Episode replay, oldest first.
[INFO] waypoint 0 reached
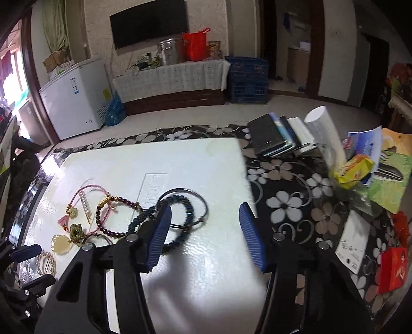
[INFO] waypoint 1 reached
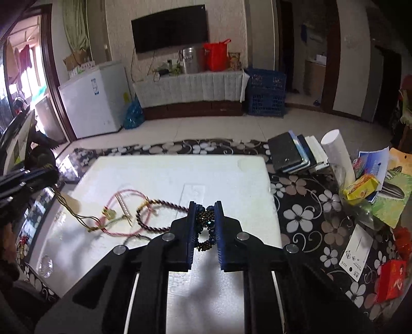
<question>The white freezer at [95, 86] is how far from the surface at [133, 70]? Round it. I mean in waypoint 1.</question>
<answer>64 cm</answer>
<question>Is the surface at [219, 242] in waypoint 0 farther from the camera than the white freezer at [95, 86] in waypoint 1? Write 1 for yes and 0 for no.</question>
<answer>0</answer>
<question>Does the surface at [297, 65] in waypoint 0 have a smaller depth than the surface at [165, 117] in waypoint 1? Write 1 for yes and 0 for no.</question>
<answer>0</answer>
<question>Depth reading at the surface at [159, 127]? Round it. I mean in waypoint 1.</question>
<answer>158 cm</answer>
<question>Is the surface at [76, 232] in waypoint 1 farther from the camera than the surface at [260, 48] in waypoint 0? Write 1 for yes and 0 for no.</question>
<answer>0</answer>
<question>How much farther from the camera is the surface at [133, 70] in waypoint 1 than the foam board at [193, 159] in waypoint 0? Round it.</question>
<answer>145 cm</answer>
